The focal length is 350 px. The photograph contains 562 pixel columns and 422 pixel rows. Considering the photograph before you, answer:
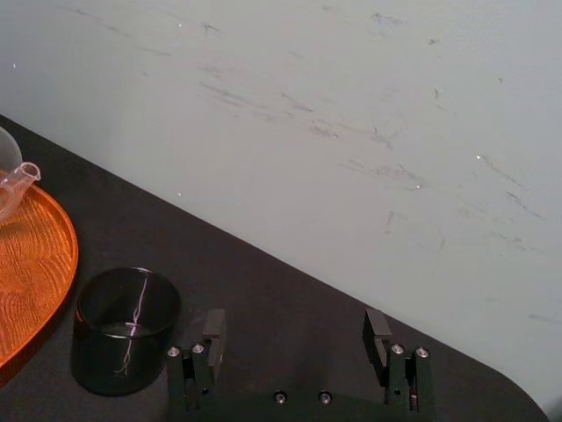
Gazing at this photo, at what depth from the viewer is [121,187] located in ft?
1.512

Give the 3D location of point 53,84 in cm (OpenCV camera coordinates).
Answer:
(-31.3, -17.9, 46.7)

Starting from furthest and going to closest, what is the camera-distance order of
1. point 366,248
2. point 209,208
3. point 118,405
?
1. point 209,208
2. point 366,248
3. point 118,405

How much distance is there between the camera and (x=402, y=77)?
0.336 metres

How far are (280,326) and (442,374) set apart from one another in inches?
7.15

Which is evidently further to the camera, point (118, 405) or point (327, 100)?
point (327, 100)

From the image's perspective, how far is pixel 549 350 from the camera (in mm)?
388

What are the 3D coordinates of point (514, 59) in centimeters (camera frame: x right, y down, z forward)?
(20.6, -14.0, 30.5)

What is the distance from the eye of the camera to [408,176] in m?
0.366

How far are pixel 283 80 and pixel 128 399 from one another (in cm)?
32.1

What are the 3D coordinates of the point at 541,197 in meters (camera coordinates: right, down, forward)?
(0.254, -0.019, 0.336)

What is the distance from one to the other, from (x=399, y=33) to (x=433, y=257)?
23.5 cm

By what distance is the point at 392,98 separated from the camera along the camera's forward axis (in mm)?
345

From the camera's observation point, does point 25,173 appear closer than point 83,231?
Yes

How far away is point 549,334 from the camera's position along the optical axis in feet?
1.253

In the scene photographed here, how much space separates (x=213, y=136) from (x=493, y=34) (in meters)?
0.300

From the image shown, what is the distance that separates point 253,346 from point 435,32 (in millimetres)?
331

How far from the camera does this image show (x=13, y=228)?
0.325 m

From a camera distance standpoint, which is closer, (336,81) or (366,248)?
(336,81)

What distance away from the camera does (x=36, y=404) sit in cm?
21.0

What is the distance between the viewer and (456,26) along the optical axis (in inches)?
12.16

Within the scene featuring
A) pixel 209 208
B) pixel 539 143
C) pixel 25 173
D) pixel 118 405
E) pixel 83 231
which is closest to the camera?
pixel 118 405

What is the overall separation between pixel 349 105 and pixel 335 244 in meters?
0.161
